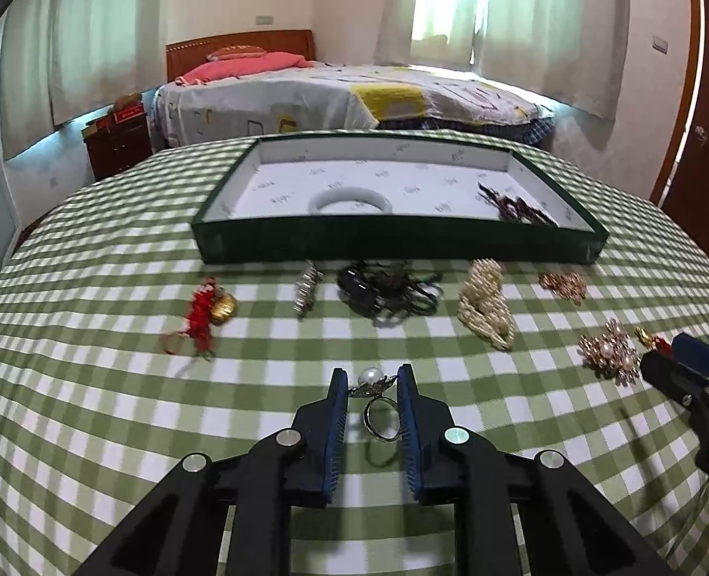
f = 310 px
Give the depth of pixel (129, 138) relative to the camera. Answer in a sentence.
It's 144.6 centimeters away.
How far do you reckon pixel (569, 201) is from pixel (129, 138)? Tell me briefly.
Roughly 223.5 centimeters in a straight line.
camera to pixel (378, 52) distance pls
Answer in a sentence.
I'd estimate 181.7 centimeters.
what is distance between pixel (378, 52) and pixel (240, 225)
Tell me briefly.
Approximately 236.3 centimeters.
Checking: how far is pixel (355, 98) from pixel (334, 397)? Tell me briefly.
61.9 centimeters
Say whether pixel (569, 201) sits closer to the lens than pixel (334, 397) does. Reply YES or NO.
NO
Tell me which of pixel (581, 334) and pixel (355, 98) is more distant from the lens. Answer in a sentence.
Pixel (355, 98) is farther.
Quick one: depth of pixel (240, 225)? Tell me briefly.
Looks like 18.8 centimeters.
